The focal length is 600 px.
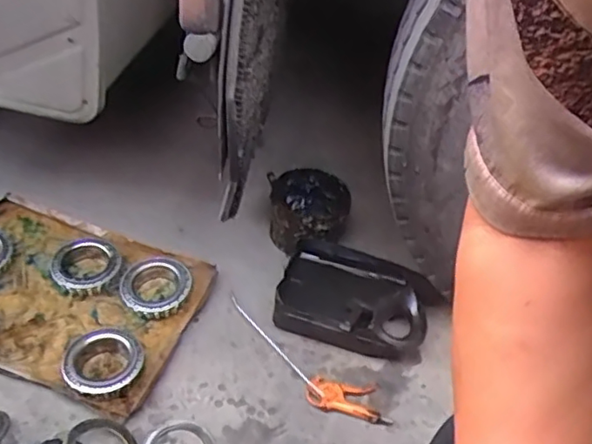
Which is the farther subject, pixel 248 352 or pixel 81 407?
pixel 248 352

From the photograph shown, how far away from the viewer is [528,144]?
28.3 cm

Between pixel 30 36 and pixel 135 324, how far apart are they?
54.9 cm

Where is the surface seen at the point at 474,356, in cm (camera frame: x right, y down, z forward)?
(9.9, 7.5, 34.0)

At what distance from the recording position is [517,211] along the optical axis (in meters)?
0.310

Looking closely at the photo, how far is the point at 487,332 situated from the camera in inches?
13.11

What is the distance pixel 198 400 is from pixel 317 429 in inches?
8.53

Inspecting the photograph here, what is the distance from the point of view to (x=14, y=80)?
982 mm

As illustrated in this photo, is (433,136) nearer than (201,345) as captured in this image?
Yes

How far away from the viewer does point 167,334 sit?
1155 millimetres

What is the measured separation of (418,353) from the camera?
1.189 metres

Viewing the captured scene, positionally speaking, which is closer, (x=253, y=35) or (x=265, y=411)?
(x=253, y=35)

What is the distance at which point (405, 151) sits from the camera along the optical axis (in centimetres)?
96.5

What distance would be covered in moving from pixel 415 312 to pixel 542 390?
858mm

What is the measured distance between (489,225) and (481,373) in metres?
0.082

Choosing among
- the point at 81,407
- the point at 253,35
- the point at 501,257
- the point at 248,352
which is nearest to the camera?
the point at 501,257

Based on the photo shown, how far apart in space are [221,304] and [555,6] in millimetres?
1044

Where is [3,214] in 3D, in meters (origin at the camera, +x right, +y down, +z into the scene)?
(-0.643, -0.016, 1.296)

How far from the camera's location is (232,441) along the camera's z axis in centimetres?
101.6

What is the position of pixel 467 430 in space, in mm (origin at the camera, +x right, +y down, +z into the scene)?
(96, 117, 342)

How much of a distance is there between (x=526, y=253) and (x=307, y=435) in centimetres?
80.2

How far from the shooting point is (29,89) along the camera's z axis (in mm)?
1008

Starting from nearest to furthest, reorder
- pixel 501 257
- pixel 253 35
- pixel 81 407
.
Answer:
pixel 501 257, pixel 253 35, pixel 81 407
